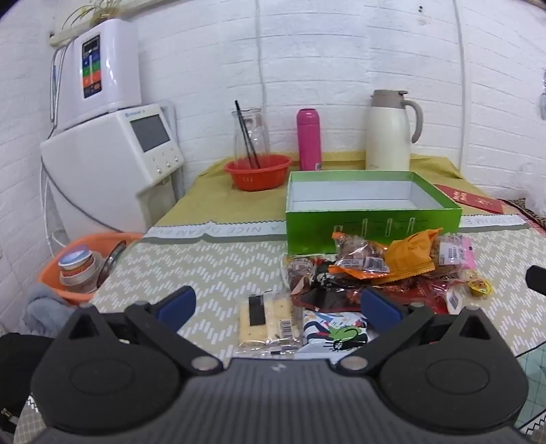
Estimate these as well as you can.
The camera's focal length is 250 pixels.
Range to the point at (155, 382)?
Answer:
47 millimeters
Depth estimate for the point at (206, 60), please.
Answer:
626 millimeters
depth from camera for the point at (349, 197)
Answer:
541 millimeters
Quick one: depth of the point at (125, 136)?
Answer:
526 millimeters
